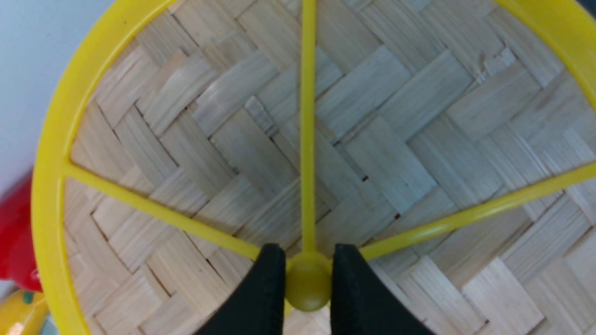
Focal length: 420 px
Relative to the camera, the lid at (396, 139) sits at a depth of 14 cm.
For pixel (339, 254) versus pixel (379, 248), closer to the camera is pixel (339, 254).
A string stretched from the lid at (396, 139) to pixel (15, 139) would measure 24 cm.
